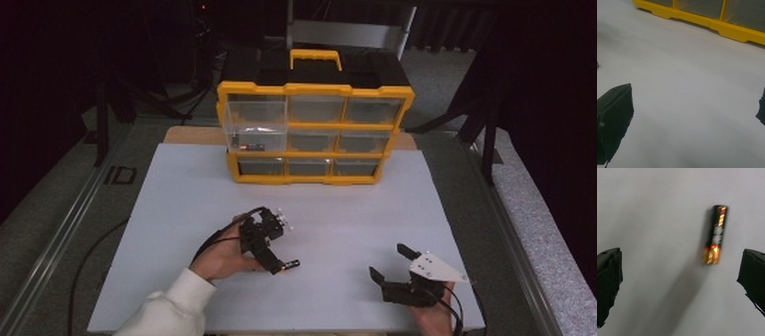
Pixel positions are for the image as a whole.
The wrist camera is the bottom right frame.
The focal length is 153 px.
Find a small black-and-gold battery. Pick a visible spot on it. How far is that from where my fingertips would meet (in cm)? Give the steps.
Where the fingertips would meet: pixel (679, 262), depth ≈ 11.4 cm
Small black-and-gold battery: pixel (715, 234), depth ≈ 13.0 cm
Forward = object depth - fingertip depth = 13.0 - 11.4 = 1.6 cm
Right of the fingertips ≈ 3.2 cm
Down from the fingertips ≈ -2.3 cm
Straight-line distance = sqrt(forward^2 + right^2 + down^2) = sqrt(1.6^2 + 3.2^2 + (-2.3)^2) = 4.3 cm
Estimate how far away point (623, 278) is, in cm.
13.6
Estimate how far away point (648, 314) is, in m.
0.137
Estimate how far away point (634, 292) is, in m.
0.137
